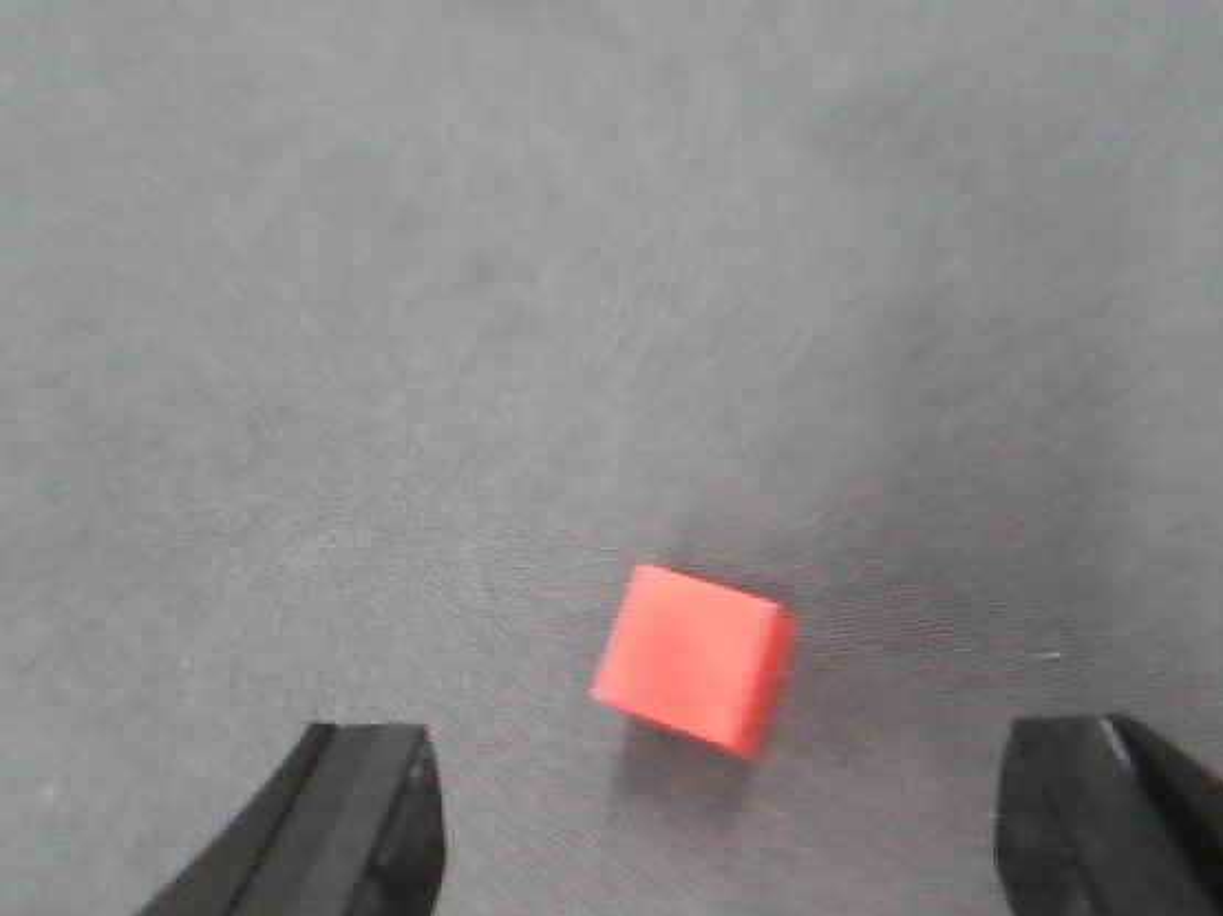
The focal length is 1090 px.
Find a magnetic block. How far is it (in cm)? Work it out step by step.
Pixel: (698, 650)
Endpoints: (614, 631), (777, 685)
Size in the image = √((777 − 614)² + (685 − 631)²) = 172 px
Actual size ≈ 4.2 cm
Distance = focal length × actual size / size in the image = 1090 × 4.2 / 172 = 26.6 cm
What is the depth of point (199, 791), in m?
0.285
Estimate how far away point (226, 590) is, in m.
0.302
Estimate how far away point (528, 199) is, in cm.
32.7
